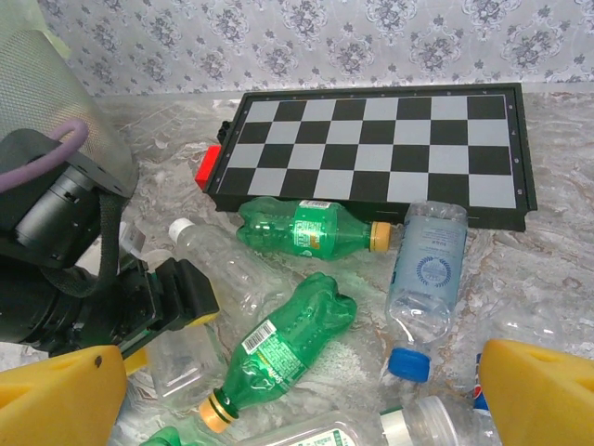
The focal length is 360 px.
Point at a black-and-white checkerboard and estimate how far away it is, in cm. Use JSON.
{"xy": [380, 148], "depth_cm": 41.5}
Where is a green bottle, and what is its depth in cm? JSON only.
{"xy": [273, 357], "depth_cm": 29.9}
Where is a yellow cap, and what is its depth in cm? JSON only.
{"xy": [380, 228], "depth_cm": 35.5}
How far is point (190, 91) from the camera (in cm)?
65.5
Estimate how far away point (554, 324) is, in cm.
30.1
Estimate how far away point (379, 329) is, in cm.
34.9
